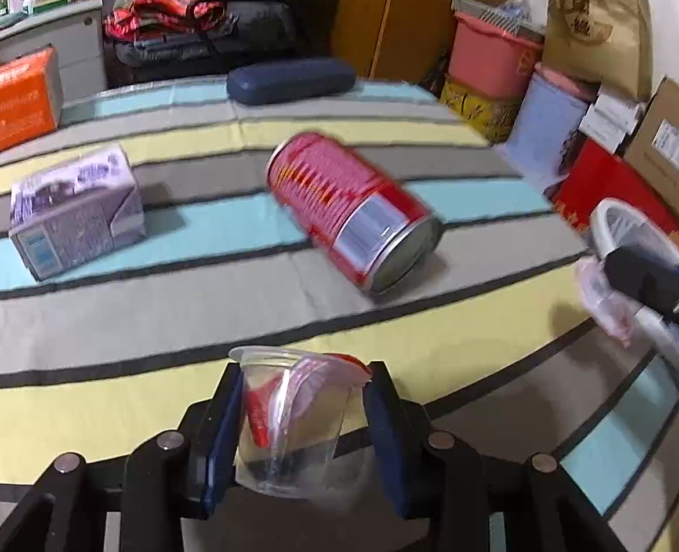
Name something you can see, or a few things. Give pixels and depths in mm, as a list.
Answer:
- purple carton (77, 212): 129 mm
- navy case (291, 80): 297 mm
- red can (349, 206): 148 mm

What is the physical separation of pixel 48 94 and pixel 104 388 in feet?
0.863

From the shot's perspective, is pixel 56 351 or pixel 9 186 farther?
pixel 9 186

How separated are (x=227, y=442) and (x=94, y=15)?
97.7 cm

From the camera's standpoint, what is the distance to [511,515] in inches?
2.40

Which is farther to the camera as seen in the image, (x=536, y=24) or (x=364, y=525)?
(x=536, y=24)

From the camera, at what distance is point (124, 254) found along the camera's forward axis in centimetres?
15.9

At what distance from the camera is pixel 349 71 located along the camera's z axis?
1.127ft

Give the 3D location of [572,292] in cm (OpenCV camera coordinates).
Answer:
(16.4, 1.1, 21.2)

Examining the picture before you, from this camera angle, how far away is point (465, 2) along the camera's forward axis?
0.690 metres

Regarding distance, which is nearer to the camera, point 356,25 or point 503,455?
point 503,455

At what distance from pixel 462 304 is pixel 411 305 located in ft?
0.103

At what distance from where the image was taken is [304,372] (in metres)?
0.097

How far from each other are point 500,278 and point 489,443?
105 millimetres

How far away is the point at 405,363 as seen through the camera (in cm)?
15.3

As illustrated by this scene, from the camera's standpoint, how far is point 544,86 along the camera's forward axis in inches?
28.26

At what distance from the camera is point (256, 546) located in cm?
9.2

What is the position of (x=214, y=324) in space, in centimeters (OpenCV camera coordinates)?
(-5.3, 2.1, 14.6)
